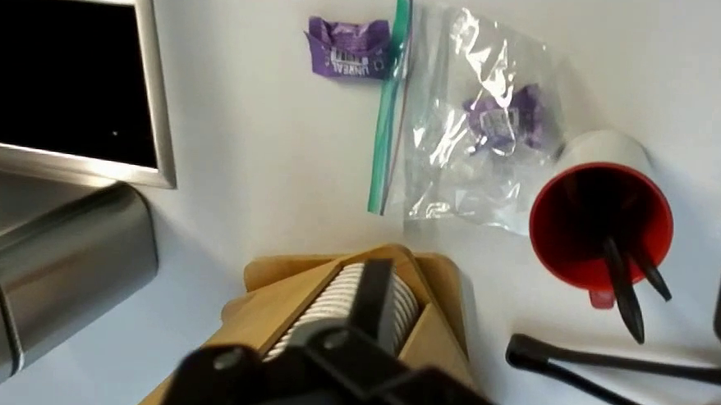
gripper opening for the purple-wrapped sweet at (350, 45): 4.0 centimetres.
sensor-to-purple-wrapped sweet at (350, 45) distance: 47.4 centimetres.
